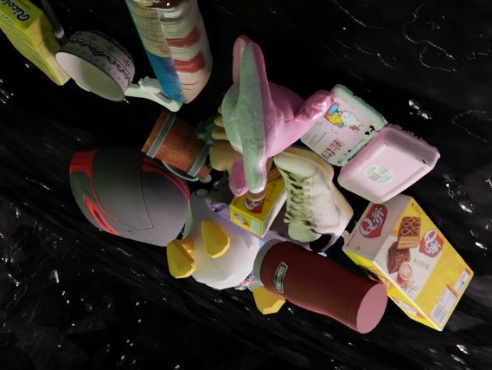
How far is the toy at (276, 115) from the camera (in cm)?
91.2
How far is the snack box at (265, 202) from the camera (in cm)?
124.6
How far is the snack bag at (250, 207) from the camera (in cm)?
132.3
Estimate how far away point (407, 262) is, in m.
1.131
